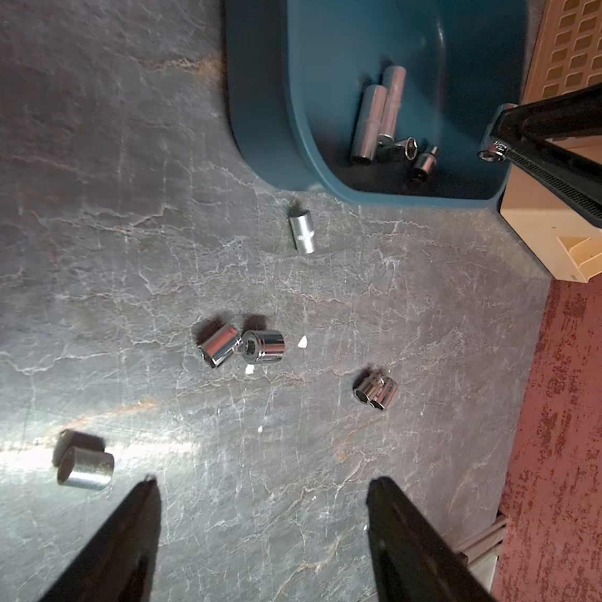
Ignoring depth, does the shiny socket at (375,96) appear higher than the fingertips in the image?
Yes.
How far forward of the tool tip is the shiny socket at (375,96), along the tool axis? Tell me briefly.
The gripper's remaining advance to be level with the shiny socket at (375,96) is 21.2 cm.
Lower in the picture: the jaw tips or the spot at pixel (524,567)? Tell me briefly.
In the picture, the spot at pixel (524,567) appears lower than the jaw tips.
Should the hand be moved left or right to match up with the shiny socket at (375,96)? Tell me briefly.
With respect to the fingers, the shiny socket at (375,96) is located on the right.
